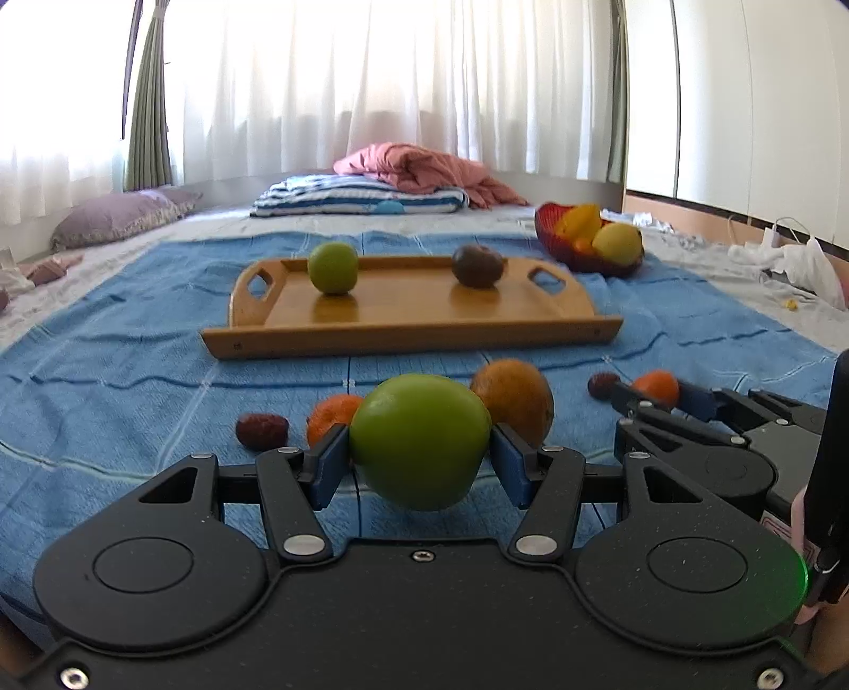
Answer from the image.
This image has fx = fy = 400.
nearer of the green apple and the blue cloth: the green apple
the dark brown fruit at (478, 266) width across: 2.5 inches
distance camera to the red date: 7.6 inches
width of the green fruit at (333, 268): 2.1 inches
